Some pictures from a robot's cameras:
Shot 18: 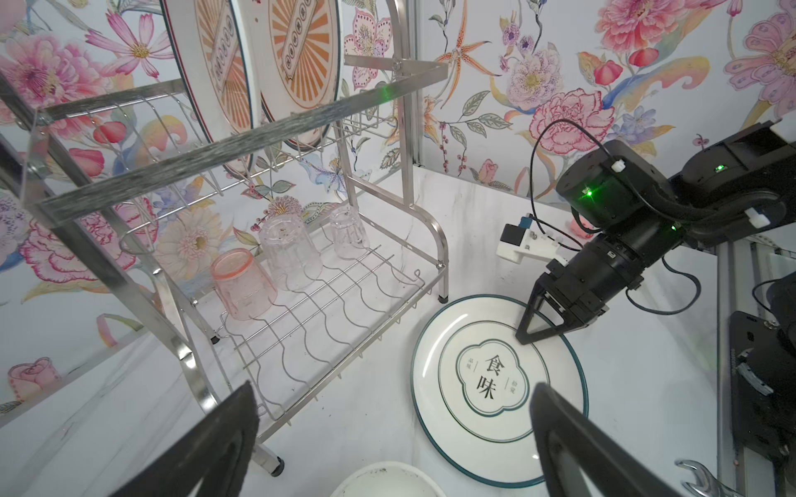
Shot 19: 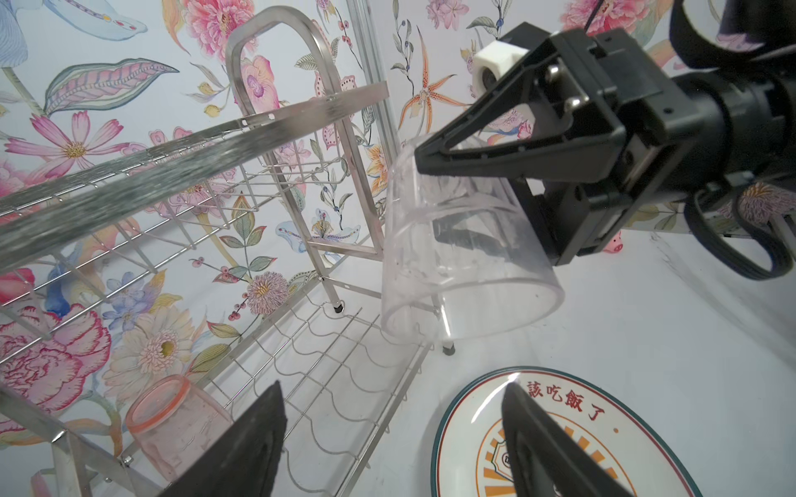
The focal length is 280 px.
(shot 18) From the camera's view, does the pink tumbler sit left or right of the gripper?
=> Left.
